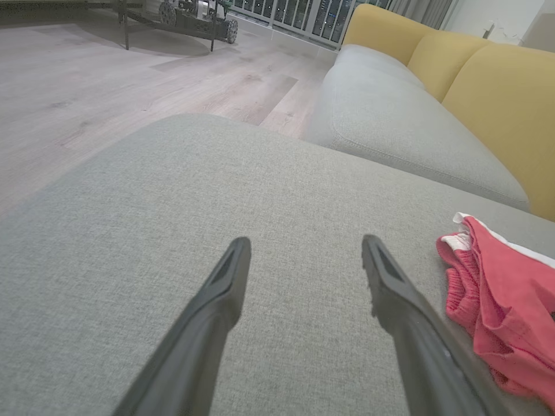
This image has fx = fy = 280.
Q: What's the distance from my viewpoint to point (54, 149)? Round it. Reply in plain English.
A: 90cm.
Q: Which of the two, point (71, 315) or point (529, 193), is further from the camera? Reply in plain English.
A: Point (529, 193) is deeper.
Q: depth of point (228, 374)
Round it. Reply in plain English.
A: It's about 16cm away.
Q: What's the difference between how far point (65, 147) is and how far point (71, 381) is from the camera? Round it. Reply in plain English.
A: Looks like 77cm.
Q: So how far is point (548, 327) from point (71, 315)? Round it. Reply in plain English.
A: It comes to 32cm.
Q: Along the viewing direction, how far away is point (548, 327)? Round it. Reply in plain English.
A: The depth is 17cm.
